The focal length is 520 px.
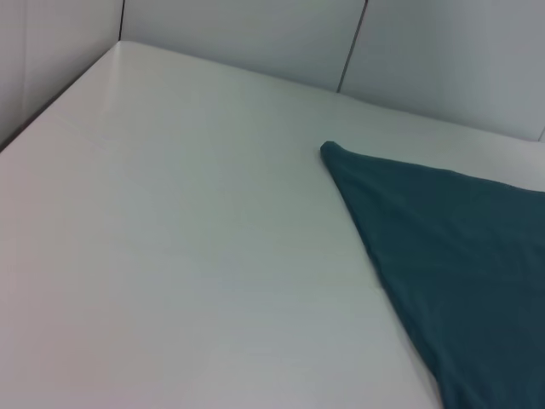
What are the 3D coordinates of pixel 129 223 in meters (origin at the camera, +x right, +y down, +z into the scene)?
(-0.103, 0.012, 0.391)

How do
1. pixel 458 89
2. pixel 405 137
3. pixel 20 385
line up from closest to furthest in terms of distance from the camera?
1. pixel 20 385
2. pixel 405 137
3. pixel 458 89

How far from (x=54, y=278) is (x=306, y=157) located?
35.4 cm

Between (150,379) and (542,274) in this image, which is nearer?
(150,379)

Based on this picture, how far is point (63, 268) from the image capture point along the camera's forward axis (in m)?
0.327

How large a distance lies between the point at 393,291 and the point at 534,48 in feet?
2.314

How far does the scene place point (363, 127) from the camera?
77.8 centimetres

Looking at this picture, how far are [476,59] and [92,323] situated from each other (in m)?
0.829

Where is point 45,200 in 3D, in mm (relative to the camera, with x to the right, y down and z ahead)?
(-165, -6, 390)

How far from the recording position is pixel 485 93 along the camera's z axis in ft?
3.049

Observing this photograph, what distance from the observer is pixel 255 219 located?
0.445 meters

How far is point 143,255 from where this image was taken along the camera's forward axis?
361 millimetres

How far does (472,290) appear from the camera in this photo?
16.86 inches

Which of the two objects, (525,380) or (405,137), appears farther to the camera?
(405,137)

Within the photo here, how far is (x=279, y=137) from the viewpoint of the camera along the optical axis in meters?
0.646

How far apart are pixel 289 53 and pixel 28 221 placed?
24.67 inches

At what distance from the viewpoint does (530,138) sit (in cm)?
96.8
